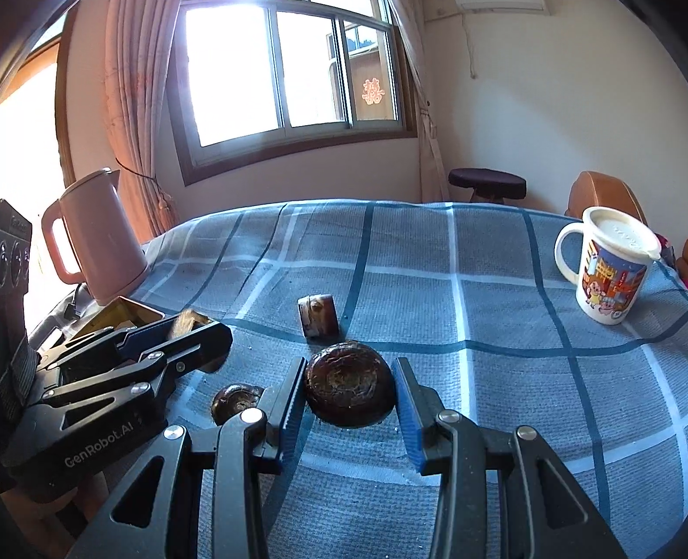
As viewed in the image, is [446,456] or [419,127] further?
[419,127]

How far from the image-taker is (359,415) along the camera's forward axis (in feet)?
0.308

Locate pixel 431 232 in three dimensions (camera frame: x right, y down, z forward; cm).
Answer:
(10.4, -5.7, 30.3)

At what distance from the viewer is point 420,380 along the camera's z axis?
174mm

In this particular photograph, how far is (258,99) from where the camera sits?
1168 millimetres

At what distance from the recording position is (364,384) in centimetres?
10.0

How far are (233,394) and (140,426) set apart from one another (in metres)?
0.093

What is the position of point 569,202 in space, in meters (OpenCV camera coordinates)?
(1.585, -0.574, 1.330)

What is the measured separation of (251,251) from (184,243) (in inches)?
6.46

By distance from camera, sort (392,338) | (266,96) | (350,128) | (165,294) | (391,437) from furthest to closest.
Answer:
(350,128), (266,96), (165,294), (392,338), (391,437)

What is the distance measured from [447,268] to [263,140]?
4.332ft

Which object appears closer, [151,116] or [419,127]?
[151,116]

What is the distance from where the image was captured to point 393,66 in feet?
5.384

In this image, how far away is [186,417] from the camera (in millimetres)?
159

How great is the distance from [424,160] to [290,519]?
241.0 centimetres

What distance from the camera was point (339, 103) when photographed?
5.047 feet

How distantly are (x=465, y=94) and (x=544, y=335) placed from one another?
2.432m

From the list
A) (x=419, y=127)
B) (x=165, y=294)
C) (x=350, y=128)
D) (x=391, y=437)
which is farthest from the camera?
(x=419, y=127)

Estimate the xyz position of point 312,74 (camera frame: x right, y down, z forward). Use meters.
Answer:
(-0.204, -1.300, 1.320)

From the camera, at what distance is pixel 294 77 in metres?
1.244

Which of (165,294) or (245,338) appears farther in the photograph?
(165,294)

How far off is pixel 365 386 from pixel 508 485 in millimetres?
66

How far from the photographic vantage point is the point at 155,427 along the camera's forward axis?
0.211 ft
